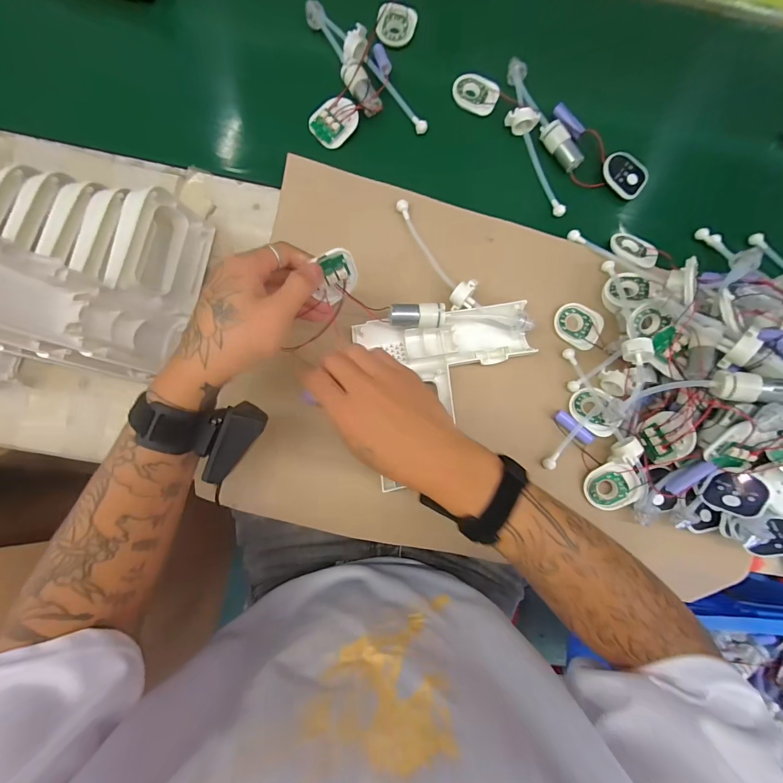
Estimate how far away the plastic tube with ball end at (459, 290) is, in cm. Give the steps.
Edges: (405, 200), (467, 309)
Actual size ≈ 14.5 cm
Size in the image = √((467 - 405)² + (309 - 200)²) = 125 px
Focal length ≈ 370 px
Distance from the camera = focal length · actual size / size in the image = 370 · 14.5 / 125 = 42.9 cm
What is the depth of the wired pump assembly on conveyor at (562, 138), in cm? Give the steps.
Edges: (474, 73), (625, 201)
Actual size ≈ 25.4 cm
Size in the image = √((625 - 474)² + (201 - 73)²) = 198 px
Distance from the camera = focal length · actual size / size in the image = 370 · 25.4 / 198 = 47.5 cm
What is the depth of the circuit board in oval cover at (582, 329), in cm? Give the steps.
Edges: (555, 313), (600, 337)
Actual size ≈ 6.1 cm
Size in the image = √((600 - 555)² + (337 - 313)²) = 51 px
Distance from the camera = focal length · actual size / size in the image = 370 · 6.1 / 51 = 44.3 cm
